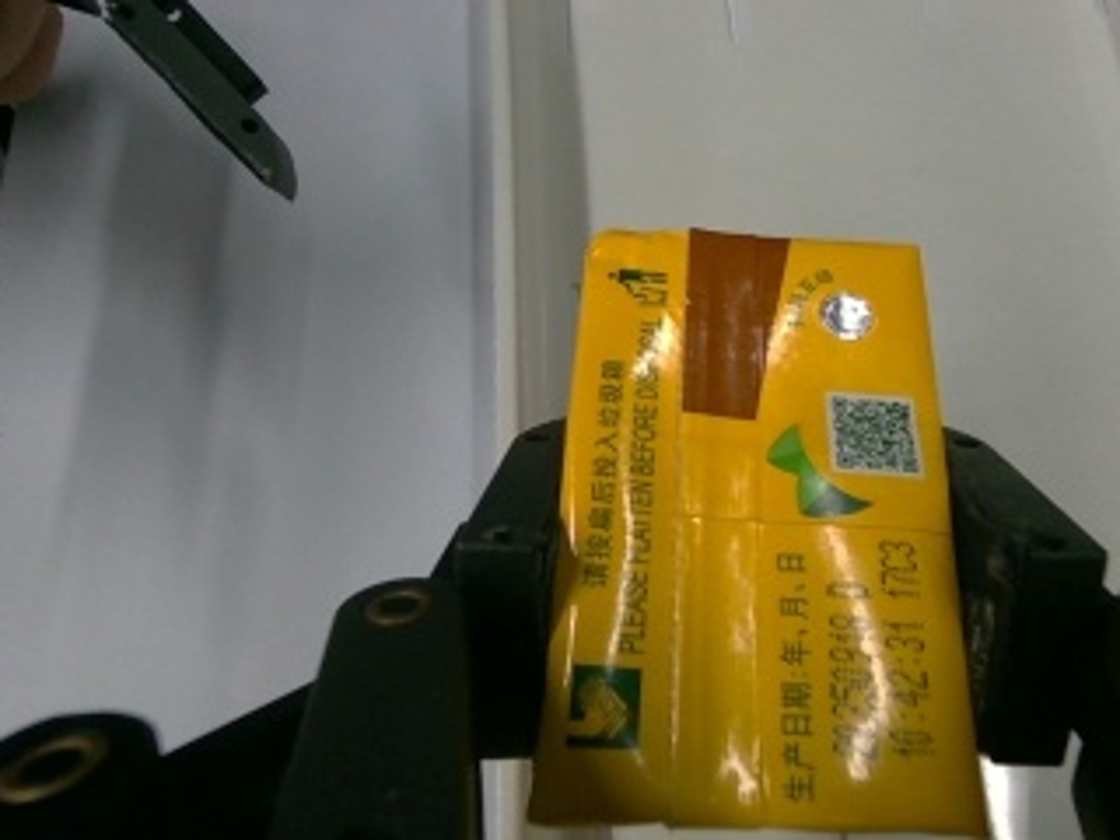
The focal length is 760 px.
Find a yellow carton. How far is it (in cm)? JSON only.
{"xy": [757, 698], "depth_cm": 7.2}
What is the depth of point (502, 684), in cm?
7.4
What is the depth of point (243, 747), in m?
0.063
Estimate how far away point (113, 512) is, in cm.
21.0
